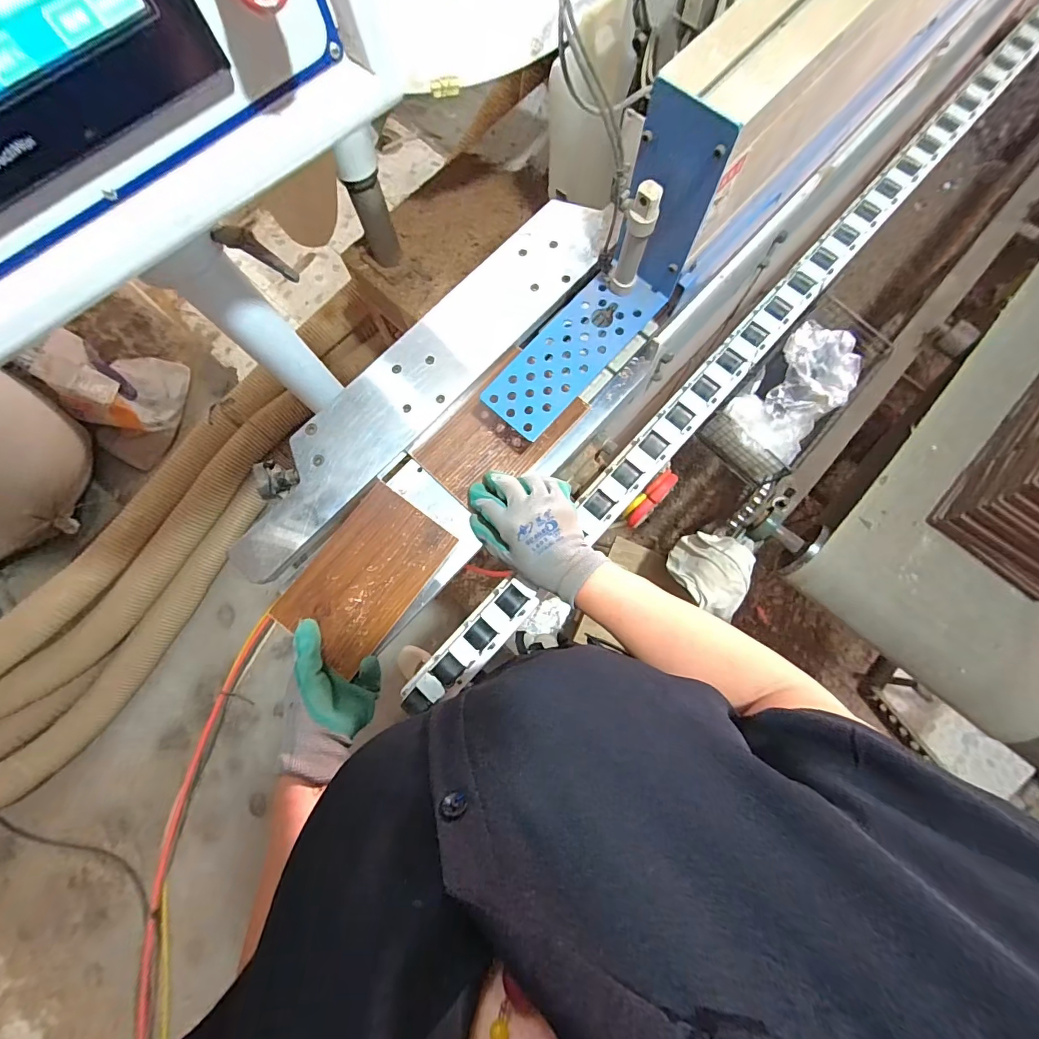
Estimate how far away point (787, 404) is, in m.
0.59
